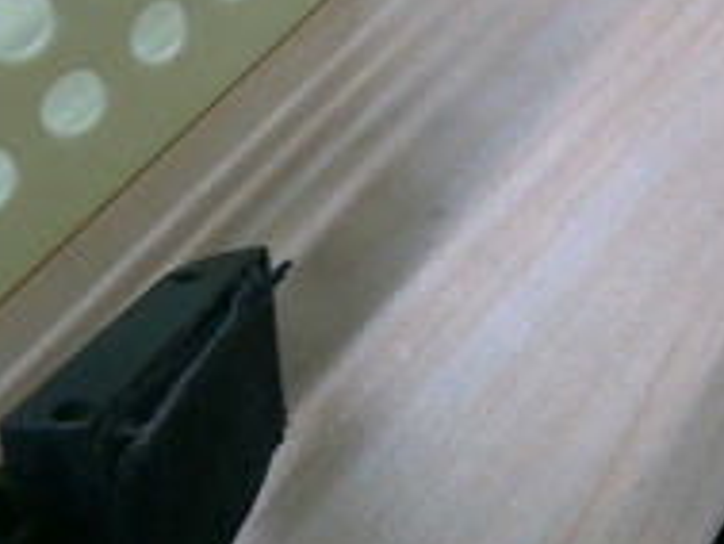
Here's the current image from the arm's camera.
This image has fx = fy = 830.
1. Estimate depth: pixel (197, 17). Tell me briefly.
Approximately 124 millimetres.
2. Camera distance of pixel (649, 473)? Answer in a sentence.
Pixel (649, 473) sits about 105 millimetres away.
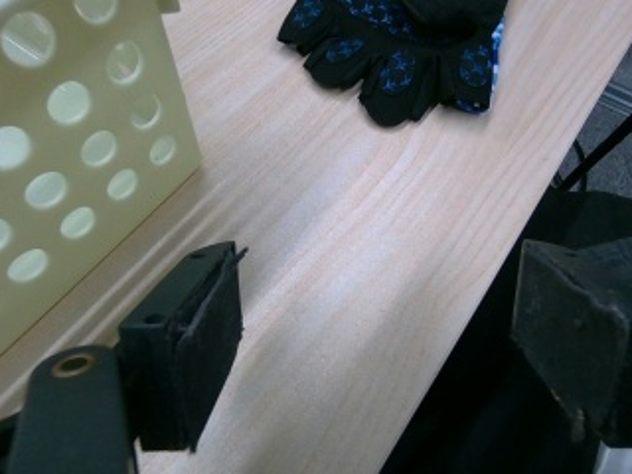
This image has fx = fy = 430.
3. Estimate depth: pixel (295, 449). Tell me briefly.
Approximately 109 millimetres.
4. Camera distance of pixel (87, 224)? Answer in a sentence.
Pixel (87, 224) sits about 118 millimetres away.
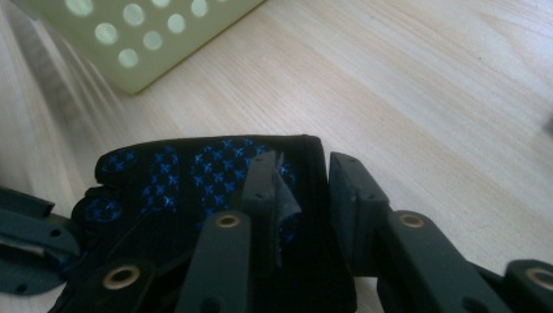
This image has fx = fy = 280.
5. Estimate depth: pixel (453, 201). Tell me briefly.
Approximately 106 millimetres.
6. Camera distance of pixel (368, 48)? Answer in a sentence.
Pixel (368, 48) sits about 144 millimetres away.
